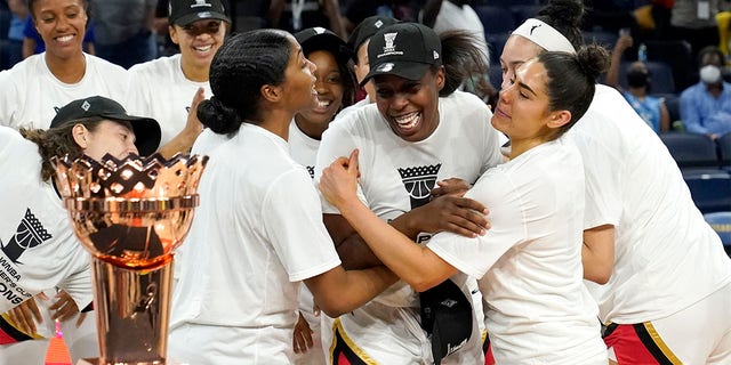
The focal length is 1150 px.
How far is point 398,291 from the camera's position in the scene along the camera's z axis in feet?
12.4

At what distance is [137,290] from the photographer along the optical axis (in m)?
2.27

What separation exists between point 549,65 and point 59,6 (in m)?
2.55

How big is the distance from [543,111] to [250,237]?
94 cm

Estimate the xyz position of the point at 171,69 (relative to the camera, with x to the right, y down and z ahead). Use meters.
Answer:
(-0.88, -0.52, 5.23)

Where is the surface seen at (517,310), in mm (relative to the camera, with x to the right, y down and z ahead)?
(445, 375, 3369)

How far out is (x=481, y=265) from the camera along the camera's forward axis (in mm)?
3318

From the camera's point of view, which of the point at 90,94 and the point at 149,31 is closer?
the point at 90,94

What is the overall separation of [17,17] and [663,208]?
6.15 m

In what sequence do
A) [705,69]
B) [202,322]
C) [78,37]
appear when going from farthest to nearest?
[705,69]
[78,37]
[202,322]

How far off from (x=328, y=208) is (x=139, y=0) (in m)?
4.28

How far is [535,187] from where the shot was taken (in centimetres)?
329

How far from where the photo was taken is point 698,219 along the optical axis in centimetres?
406

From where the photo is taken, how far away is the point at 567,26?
4188 millimetres

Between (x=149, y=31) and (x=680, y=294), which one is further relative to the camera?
(x=149, y=31)

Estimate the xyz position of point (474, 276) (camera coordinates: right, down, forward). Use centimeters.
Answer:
(31, 27, 332)

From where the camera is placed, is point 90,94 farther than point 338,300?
Yes

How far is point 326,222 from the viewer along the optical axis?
12.2ft

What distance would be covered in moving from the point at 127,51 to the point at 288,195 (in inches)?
189

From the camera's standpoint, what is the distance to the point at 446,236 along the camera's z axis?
3.37 metres

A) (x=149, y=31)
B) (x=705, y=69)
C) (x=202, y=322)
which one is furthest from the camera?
(x=705, y=69)

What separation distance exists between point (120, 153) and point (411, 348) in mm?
1149

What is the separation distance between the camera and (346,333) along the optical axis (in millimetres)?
3918
